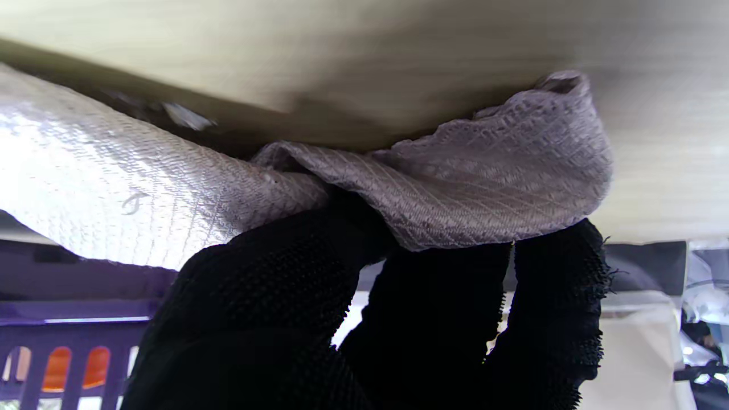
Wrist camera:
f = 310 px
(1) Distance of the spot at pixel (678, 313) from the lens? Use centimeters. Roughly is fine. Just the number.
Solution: 58
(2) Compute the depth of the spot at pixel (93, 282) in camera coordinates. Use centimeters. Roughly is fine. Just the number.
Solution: 19
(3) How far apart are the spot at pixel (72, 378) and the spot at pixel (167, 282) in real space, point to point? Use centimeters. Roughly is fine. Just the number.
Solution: 7
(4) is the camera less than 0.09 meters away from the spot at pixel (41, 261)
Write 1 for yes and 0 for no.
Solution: 0
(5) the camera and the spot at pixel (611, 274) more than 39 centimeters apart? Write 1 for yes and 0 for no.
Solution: 1
